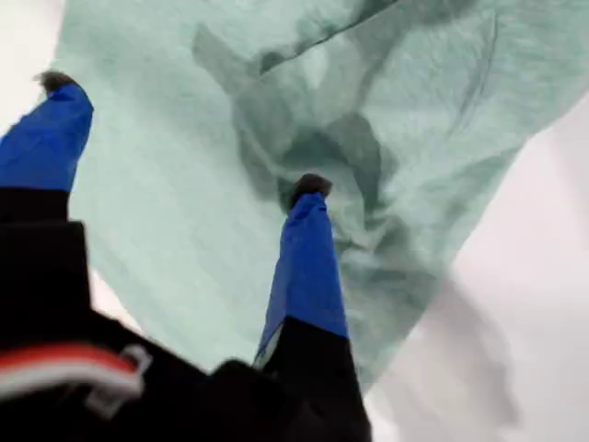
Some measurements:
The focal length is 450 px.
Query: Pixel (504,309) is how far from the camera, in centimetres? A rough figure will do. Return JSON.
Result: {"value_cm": 23}
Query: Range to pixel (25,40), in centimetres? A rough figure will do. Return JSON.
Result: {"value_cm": 28}
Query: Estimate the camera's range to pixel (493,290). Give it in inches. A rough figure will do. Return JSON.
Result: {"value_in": 9}
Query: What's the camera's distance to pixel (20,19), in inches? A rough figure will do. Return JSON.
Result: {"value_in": 11}
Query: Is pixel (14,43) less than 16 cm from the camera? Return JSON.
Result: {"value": false}
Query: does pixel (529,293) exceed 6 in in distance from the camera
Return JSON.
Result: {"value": true}
